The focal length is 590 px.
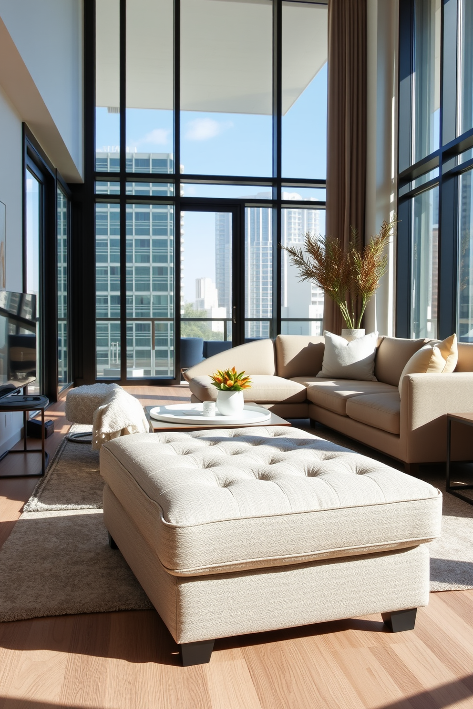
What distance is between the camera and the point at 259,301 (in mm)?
7820

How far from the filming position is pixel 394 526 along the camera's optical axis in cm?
159

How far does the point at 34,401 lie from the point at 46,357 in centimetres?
262

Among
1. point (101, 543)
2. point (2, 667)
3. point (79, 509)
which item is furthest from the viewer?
point (79, 509)

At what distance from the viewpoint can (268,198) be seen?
7750 mm

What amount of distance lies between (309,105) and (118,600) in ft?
23.6

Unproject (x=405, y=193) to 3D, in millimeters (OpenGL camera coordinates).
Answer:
(1880, 1795, -6598)

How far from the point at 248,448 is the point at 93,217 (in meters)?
5.91

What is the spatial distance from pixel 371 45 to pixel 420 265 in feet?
9.21

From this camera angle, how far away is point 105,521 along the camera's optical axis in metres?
2.27

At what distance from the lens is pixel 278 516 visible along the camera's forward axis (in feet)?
4.88

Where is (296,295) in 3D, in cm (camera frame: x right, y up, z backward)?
(79, 78, -783)

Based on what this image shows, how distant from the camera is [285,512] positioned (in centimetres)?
150

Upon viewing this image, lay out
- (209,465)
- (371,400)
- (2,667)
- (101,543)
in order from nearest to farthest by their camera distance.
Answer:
1. (2,667)
2. (209,465)
3. (101,543)
4. (371,400)

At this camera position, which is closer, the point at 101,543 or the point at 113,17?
the point at 101,543

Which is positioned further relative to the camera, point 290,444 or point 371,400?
point 371,400

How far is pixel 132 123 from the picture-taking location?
7352 mm

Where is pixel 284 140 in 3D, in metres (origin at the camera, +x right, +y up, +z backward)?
(0.62, 2.77, -7.65)

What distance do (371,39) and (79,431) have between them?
18.6ft

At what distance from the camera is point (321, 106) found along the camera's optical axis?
769cm

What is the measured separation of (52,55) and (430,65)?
3710 millimetres

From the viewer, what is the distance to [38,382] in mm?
5770
